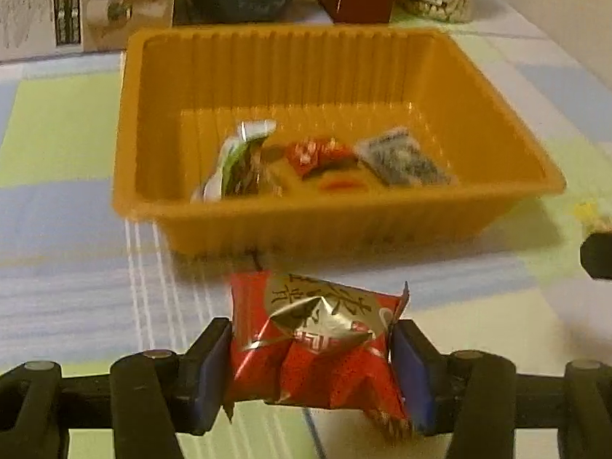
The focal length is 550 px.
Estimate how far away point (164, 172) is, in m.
0.353
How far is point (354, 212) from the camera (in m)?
0.304
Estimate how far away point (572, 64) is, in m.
0.609
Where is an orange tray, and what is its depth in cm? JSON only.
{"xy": [351, 84], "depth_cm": 45.4}
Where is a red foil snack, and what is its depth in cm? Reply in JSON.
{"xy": [307, 340], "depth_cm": 13.5}
